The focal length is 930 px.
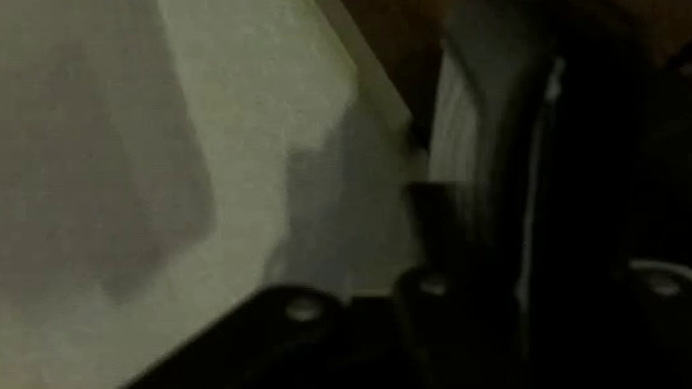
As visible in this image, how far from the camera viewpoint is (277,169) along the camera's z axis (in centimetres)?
43.4

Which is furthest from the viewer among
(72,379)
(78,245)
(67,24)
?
(67,24)

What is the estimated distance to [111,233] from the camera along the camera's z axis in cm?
33.0

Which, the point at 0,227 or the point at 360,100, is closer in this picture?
the point at 0,227

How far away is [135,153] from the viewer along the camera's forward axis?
1.170 ft

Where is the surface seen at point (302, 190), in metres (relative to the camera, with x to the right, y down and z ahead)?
(-0.021, -0.002, 0.446)

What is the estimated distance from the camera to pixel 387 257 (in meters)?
0.485

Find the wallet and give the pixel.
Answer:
(496, 62)

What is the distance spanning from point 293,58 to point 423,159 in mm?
100

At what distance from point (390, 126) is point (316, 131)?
6.7 cm

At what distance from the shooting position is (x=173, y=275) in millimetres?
348

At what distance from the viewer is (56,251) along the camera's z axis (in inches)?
12.05

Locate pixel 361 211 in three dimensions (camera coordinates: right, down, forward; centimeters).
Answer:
(0.8, 0.9, 48.2)

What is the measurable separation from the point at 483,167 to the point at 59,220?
0.210m

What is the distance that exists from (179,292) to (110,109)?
0.247 ft

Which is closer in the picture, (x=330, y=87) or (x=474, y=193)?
(x=474, y=193)

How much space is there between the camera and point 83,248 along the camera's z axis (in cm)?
31.6

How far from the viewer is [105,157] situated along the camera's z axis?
343mm
